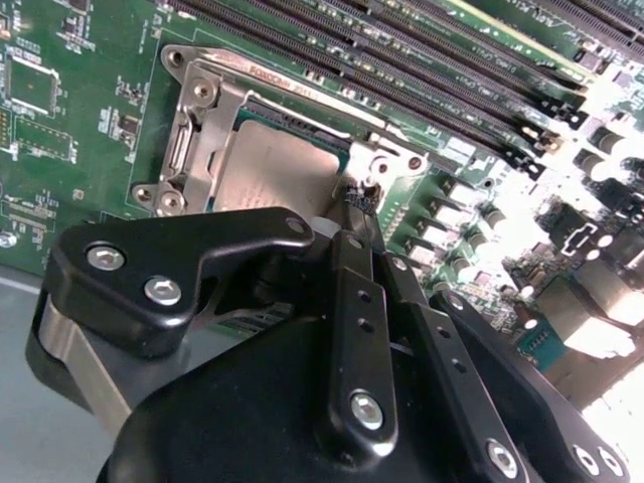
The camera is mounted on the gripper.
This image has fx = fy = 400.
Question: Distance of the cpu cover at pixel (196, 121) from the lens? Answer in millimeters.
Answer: 144 mm

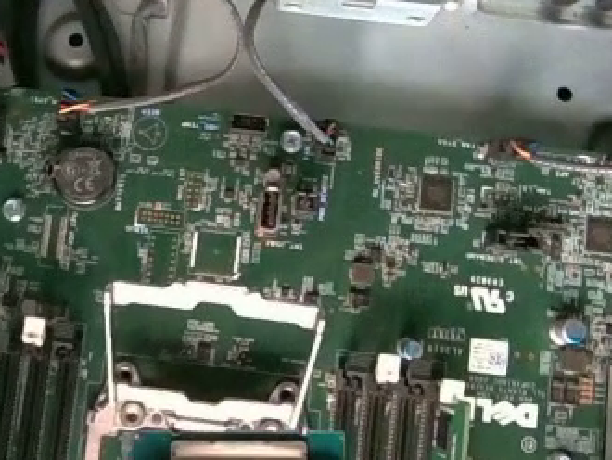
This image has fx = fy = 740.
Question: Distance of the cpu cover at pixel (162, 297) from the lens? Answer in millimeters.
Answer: 232 mm

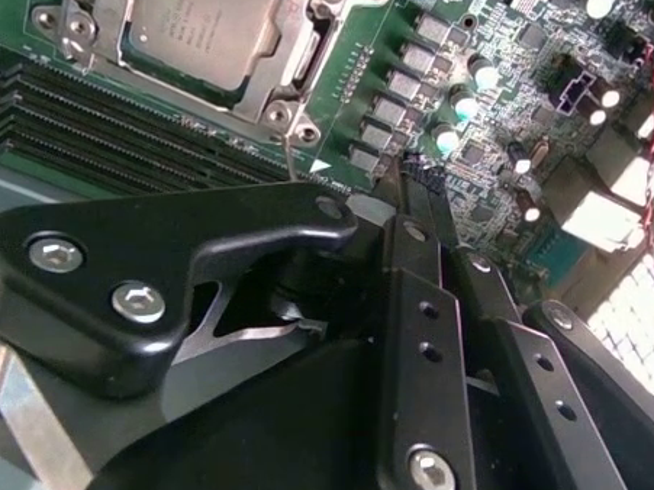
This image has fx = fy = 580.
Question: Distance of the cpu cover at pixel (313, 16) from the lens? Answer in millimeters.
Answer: 183 mm

